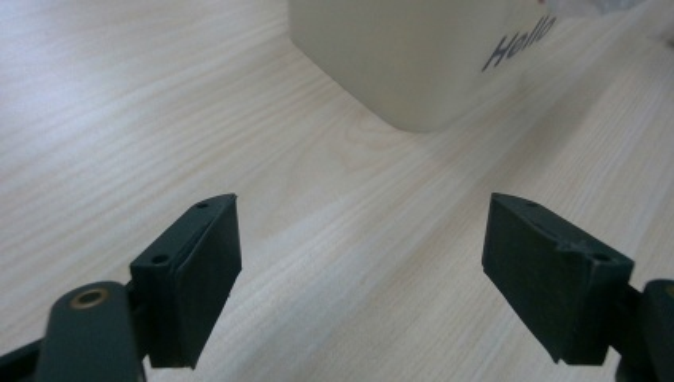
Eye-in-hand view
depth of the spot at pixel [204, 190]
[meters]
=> About 0.170m from the camera.
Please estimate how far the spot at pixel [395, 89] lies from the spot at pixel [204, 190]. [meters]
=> 0.115m
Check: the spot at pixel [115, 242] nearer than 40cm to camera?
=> yep
